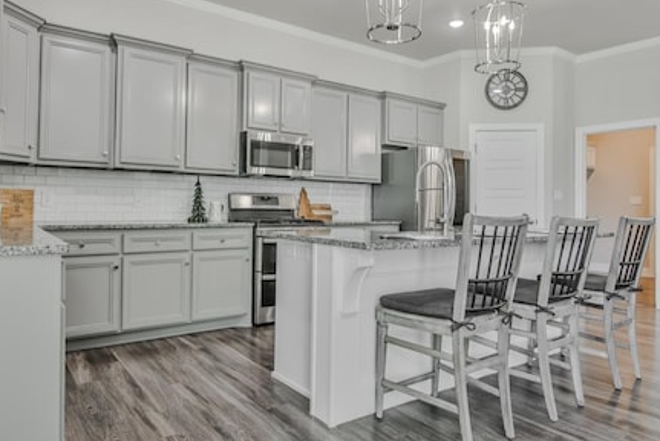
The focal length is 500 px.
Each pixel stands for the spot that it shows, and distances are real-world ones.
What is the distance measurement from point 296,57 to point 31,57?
255cm

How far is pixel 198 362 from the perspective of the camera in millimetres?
3328

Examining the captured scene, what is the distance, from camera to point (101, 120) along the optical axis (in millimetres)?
3759

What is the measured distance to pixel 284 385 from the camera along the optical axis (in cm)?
288

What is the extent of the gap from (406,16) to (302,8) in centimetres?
101

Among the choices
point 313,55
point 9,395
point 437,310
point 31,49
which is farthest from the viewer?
point 313,55

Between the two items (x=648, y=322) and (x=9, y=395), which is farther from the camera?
(x=648, y=322)

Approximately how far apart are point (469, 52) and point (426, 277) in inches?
157

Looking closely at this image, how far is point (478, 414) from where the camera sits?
2.54m

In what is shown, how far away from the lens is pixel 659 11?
4.63 metres

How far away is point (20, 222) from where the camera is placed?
3168 millimetres

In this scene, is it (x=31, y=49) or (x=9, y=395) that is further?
(x=31, y=49)

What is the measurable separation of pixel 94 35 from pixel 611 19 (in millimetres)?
4759

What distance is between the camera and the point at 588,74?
590cm

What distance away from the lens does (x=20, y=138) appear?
11.0ft

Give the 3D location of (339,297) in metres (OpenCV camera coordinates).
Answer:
(0.04, 0.36, 2.35)

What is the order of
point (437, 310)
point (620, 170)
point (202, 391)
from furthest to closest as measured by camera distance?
1. point (620, 170)
2. point (202, 391)
3. point (437, 310)

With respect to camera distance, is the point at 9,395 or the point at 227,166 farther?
the point at 227,166

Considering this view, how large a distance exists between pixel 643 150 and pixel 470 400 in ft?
22.7

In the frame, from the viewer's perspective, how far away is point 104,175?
4077 mm

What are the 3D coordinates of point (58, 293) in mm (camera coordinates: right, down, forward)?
(-988, 262, 1813)

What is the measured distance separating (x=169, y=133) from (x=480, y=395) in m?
3.00

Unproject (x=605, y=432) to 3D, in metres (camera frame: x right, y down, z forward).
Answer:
(1.29, 0.99, 2.38)
